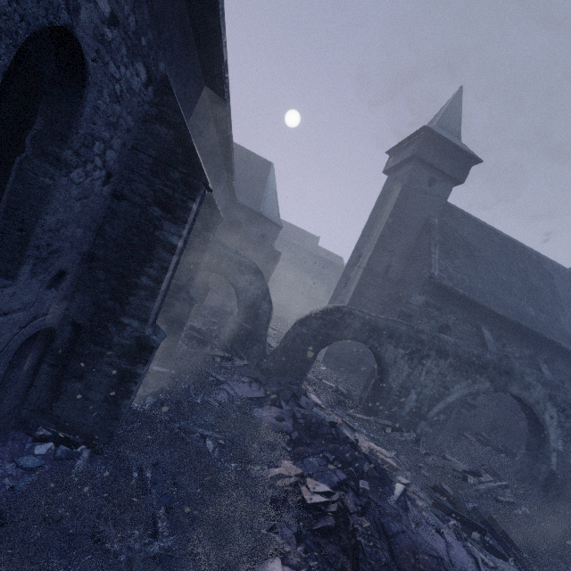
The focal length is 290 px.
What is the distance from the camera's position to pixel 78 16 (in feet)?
8.69

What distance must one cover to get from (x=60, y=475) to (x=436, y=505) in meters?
8.82

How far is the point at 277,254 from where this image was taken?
23.8 m

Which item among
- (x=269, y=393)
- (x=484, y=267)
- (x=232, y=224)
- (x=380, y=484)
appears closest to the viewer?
(x=380, y=484)

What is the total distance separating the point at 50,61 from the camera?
2926mm

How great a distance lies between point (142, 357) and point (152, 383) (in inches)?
112

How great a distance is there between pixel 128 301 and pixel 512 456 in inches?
796

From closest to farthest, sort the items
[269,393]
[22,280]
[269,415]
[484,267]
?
[22,280] < [269,415] < [269,393] < [484,267]

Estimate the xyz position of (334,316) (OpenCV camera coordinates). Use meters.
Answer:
(1.88, 1.19, 11.05)

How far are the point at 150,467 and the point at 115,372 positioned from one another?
1.74 meters

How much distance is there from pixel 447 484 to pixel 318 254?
36.6 metres

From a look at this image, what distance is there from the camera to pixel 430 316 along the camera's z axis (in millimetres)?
15602

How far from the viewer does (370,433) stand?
10.8m

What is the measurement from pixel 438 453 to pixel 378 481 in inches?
240

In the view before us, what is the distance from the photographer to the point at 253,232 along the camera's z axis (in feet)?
71.6

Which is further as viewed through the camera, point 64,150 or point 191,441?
point 191,441

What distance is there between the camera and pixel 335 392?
40.4 ft

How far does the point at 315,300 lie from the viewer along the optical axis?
125 ft

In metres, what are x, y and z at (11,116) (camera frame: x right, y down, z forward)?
(-2.68, -1.65, 2.79)

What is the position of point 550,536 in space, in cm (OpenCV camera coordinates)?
(782, 742, 844)

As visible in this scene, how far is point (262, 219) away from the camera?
22266 mm

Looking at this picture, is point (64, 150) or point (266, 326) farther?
point (266, 326)

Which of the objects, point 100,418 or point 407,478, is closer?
point 100,418
